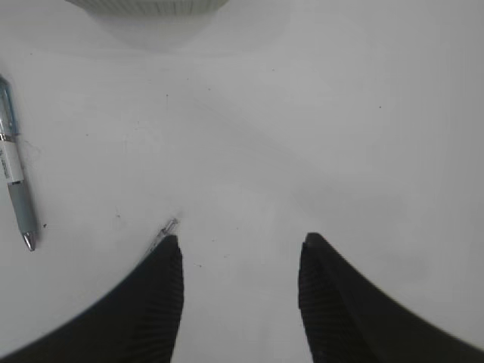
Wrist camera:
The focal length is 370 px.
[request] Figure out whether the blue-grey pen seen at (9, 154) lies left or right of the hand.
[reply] That's left.
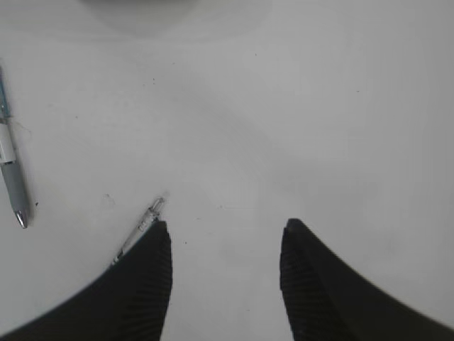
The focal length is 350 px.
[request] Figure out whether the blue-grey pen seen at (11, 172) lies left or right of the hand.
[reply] That's left.
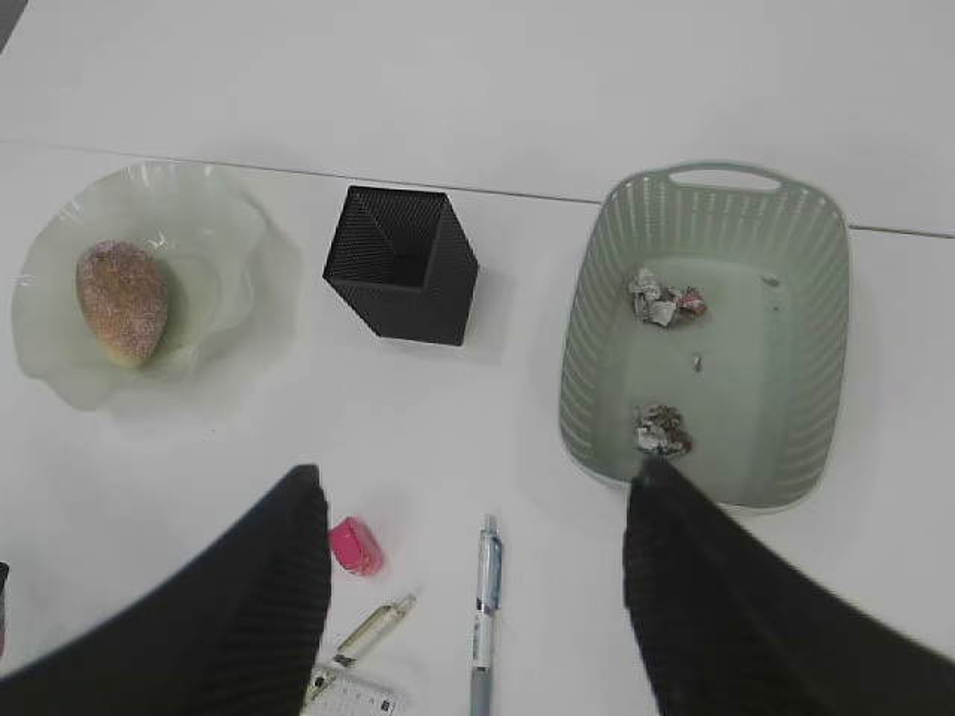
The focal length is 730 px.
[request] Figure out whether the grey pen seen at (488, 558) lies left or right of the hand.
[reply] That's right.
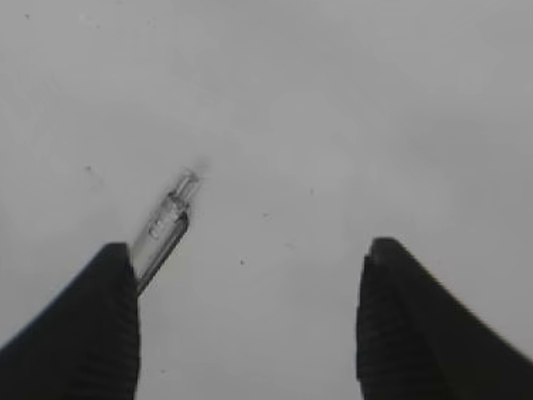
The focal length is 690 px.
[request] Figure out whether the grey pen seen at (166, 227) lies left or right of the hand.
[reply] That's left.
